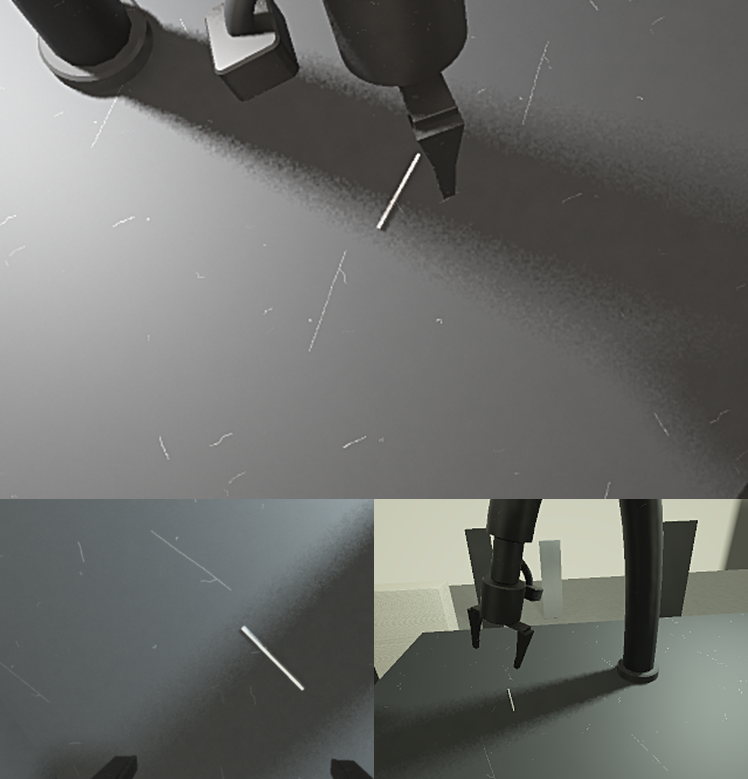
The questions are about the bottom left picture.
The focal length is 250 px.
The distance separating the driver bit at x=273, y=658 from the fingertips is 0.103 m.
